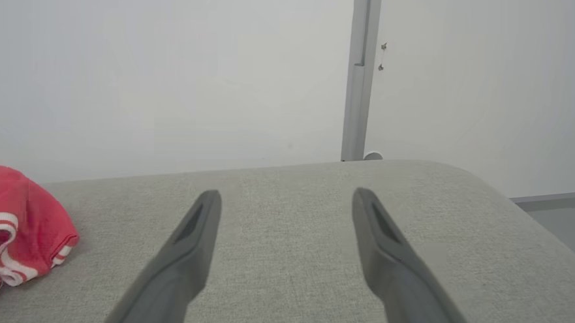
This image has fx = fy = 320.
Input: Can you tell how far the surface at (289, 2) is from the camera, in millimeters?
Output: I'd say 498mm.
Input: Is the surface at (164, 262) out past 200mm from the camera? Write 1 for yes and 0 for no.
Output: 0
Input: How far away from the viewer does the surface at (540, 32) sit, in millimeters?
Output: Roughly 648mm from the viewpoint.
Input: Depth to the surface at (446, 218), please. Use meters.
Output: 0.343m, roughly.
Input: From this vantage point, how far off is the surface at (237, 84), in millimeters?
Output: Roughly 544mm from the viewpoint.
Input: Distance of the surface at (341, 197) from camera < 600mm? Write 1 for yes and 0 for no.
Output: 1
